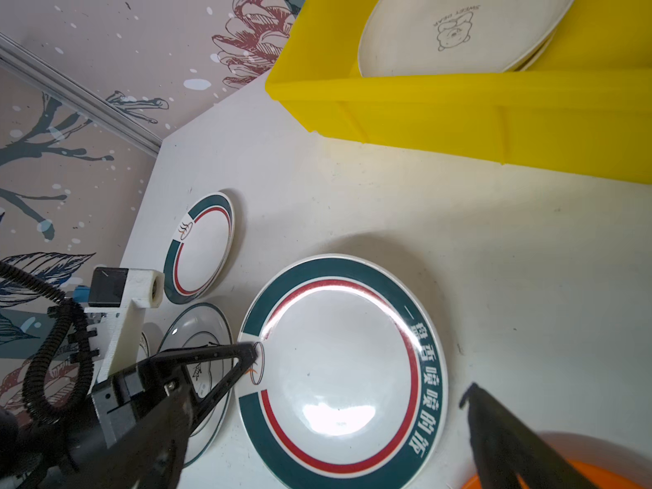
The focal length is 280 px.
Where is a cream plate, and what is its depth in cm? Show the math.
Position in the image: (445, 36)
Edge pixels: (361, 38), (547, 38)
Span in pixels = 547 - 361 = 186 px
True span ~ 18.5 cm
Distance = focal length * true span / span in pixels = 280 * 18.5 / 186 = 27.8 cm
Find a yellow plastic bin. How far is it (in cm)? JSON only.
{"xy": [616, 109], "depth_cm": 13.8}
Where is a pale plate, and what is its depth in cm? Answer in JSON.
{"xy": [343, 407], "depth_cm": 23.2}
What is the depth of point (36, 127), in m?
0.612
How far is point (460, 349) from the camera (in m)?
0.216
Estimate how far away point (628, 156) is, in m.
0.170
